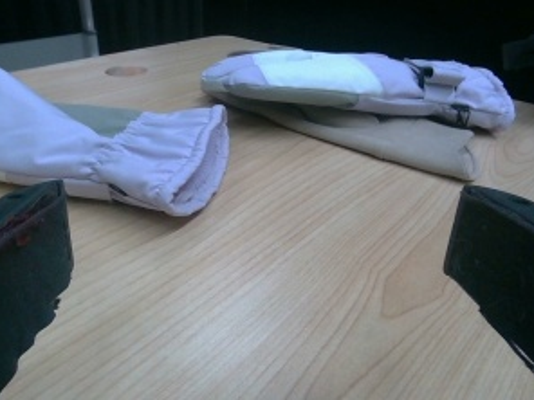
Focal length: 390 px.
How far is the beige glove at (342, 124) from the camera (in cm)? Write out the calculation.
Actual size ≈ 20.2 cm
Edge pixels: (227, 95), (473, 157)
Apparent size = sqrt((473 - 227)^2 + (157 - 95)^2) = 254 px
Distance from the camera = focal length * actual size / apparent size = 390 * 20.2 / 254 = 31.0 cm
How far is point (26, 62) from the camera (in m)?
1.12
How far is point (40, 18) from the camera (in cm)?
108.6
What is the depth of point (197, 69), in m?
0.48
